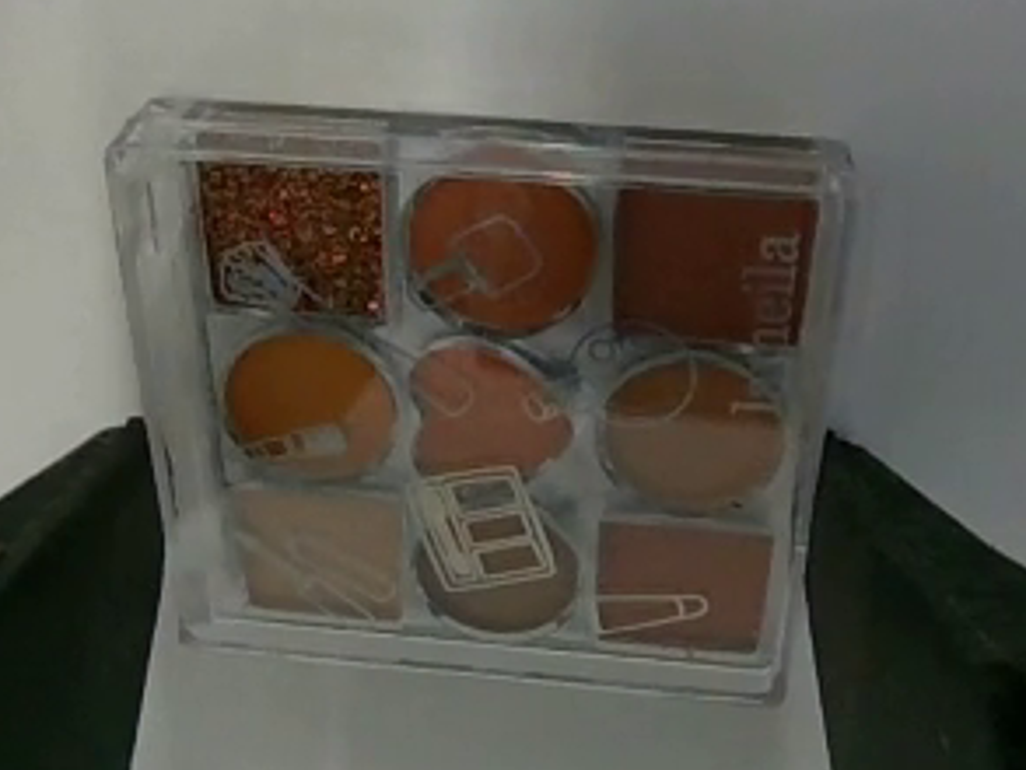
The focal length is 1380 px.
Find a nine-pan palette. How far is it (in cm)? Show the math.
Location: (484, 383)
Endpoints: (142, 369), (820, 422)
Size in pixels = √((820 − 142)² + (422 − 369)²) = 680 px
True size ≈ 7.1 cm
Depth = focal length × true size / size in pixels = 1380 × 7.1 / 680 = 14.4 cm
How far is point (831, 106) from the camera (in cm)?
12.7
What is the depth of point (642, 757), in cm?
17.5
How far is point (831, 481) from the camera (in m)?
0.137
